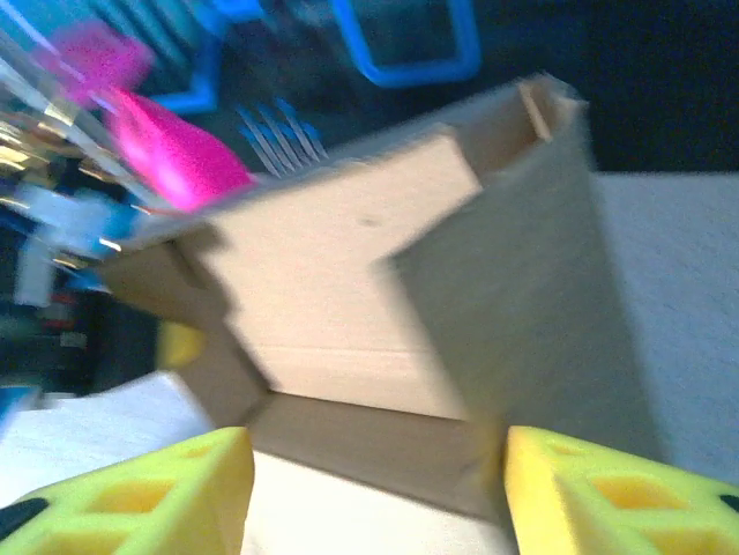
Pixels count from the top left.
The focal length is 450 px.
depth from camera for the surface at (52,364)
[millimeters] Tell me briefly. From where the picture was taken, the surface at (52,364) is about 258 millimeters away.
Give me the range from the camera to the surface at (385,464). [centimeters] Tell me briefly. The depth of the surface at (385,464) is 25.4 centimeters.
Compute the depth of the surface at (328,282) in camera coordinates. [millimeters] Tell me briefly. The surface at (328,282) is at a depth of 243 millimeters.
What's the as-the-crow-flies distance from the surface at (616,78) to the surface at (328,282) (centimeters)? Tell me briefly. The Euclidean distance from the surface at (616,78) to the surface at (328,282) measures 35.3 centimeters.
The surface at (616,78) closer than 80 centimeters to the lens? yes
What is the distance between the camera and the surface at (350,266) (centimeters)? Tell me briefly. Looking through the camera, the surface at (350,266) is about 22.6 centimeters away.
